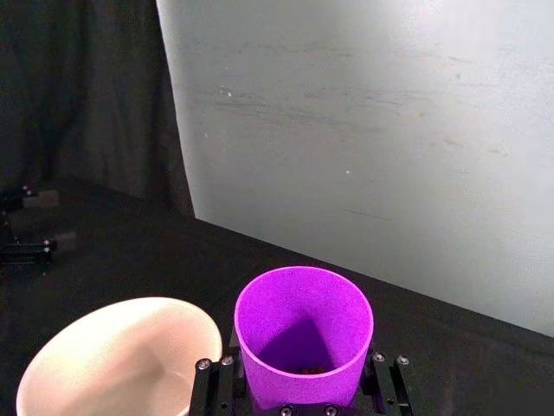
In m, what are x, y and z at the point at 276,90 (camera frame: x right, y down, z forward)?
(0.001, -0.264, 0.762)

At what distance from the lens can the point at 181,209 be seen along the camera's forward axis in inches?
35.82

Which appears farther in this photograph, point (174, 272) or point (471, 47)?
point (471, 47)

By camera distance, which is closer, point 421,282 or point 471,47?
point 471,47

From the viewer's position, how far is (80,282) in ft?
1.470

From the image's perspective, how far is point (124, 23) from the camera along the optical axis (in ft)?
2.508

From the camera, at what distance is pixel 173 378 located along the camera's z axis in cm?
30.5

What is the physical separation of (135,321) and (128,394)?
0.060m

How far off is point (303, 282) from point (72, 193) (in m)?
0.706

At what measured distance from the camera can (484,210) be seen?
62.8 centimetres

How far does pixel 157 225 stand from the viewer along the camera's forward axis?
23.06 inches

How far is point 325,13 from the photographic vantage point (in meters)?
0.654

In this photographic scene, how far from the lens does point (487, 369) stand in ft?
1.071

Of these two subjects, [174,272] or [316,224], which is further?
[316,224]

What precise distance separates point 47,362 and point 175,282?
0.676 feet

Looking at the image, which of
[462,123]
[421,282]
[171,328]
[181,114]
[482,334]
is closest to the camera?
[171,328]

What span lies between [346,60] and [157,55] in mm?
436

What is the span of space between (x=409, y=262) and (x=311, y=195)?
263 millimetres

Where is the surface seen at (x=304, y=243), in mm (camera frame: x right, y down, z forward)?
(72, 90, 873)

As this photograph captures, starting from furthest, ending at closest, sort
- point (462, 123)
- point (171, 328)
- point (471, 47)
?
1. point (462, 123)
2. point (471, 47)
3. point (171, 328)

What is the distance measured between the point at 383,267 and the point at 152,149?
636 millimetres

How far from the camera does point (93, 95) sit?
0.808 metres

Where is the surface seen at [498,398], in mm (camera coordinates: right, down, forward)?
(198, 169, 302)
